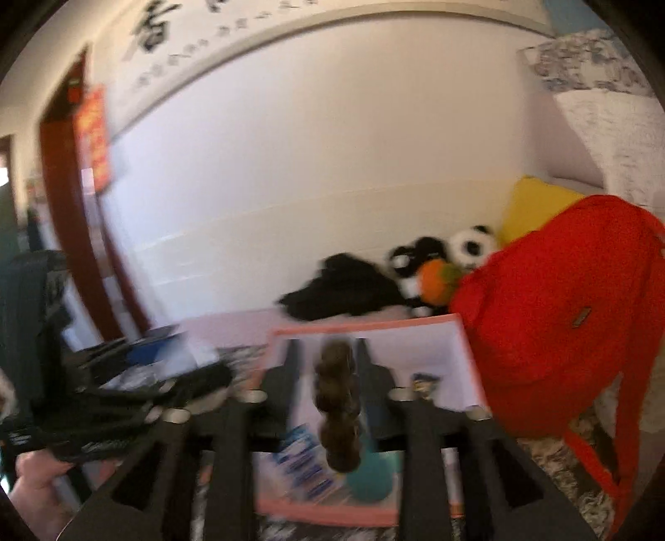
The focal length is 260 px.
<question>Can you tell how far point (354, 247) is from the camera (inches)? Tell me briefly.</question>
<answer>Close to 29.7 inches.</answer>
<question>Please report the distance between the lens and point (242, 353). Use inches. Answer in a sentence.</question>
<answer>I'd estimate 25.0 inches.</answer>
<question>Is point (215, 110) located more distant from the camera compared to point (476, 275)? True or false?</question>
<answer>true</answer>
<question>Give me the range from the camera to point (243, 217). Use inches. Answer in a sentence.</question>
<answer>That's 29.9 inches.</answer>
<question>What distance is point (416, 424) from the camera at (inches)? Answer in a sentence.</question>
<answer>The camera is 2.4 inches from point (416, 424).</answer>
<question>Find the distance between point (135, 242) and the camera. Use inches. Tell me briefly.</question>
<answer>Roughly 34.5 inches.</answer>
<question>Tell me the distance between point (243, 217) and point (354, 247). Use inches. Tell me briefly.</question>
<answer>Close to 14.2 inches.</answer>
